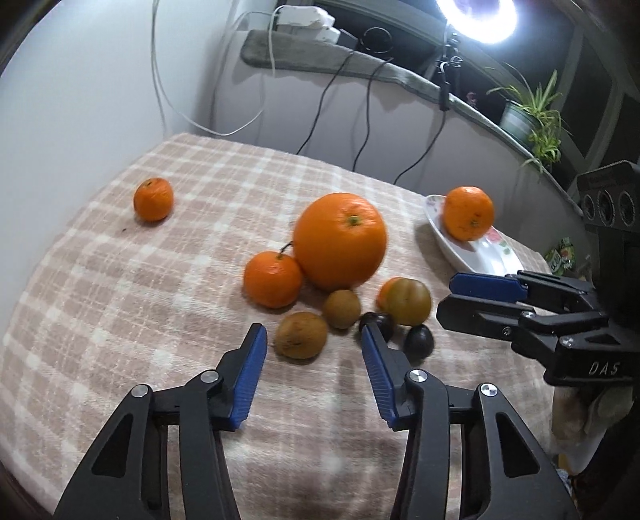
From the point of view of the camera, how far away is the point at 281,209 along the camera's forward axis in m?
0.233

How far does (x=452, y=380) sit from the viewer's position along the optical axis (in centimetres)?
15.1

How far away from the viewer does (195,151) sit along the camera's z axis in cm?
27.4

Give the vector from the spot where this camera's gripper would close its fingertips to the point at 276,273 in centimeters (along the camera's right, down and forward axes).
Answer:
(-2.3, -3.1, 1.3)

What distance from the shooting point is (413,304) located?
147 mm

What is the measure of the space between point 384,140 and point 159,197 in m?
0.463

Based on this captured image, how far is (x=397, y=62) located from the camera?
1.248 ft

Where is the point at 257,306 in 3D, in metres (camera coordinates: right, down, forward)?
(-0.037, 0.025, 0.153)

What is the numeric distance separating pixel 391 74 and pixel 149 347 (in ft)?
1.755

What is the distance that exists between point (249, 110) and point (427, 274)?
461 mm

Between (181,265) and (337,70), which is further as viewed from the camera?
(337,70)

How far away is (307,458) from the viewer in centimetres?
9.7

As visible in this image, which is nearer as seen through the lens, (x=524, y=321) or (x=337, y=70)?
(x=524, y=321)

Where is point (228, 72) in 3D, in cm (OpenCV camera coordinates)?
(-17.7, -39.3, 36.0)

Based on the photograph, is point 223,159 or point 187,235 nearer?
point 187,235

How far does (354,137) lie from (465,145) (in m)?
0.267

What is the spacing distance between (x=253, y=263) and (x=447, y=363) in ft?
0.523

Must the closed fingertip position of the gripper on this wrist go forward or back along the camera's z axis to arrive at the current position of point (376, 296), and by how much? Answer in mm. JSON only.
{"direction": "forward", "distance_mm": 61}

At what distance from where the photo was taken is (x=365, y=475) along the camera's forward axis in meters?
0.095

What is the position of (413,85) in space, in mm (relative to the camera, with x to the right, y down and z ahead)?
(195, -360, 363)

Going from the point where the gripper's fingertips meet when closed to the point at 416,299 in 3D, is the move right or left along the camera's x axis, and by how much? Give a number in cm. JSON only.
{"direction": "right", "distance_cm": 6.5}

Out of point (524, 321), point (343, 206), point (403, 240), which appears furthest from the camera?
point (403, 240)

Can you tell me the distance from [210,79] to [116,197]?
1.134ft

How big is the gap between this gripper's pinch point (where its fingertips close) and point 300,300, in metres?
0.040

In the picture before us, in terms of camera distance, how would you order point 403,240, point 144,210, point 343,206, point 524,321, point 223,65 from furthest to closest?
point 223,65 > point 403,240 > point 144,210 > point 343,206 > point 524,321

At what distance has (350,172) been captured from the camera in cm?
34.1

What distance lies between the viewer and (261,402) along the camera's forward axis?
0.372 ft
